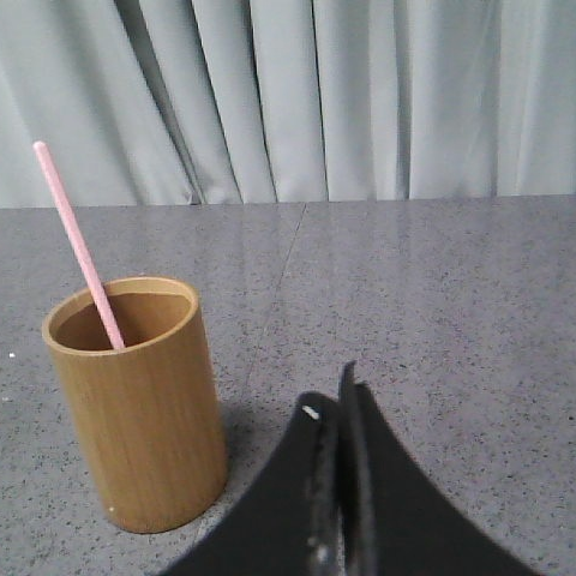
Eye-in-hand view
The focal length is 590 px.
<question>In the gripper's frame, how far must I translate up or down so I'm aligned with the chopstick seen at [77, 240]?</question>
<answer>Move 0.031 m down.</answer>
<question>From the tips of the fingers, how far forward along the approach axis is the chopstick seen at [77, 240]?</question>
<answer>Estimated 0.229 m.</answer>
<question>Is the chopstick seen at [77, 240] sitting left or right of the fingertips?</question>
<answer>Confirmed: left.</answer>
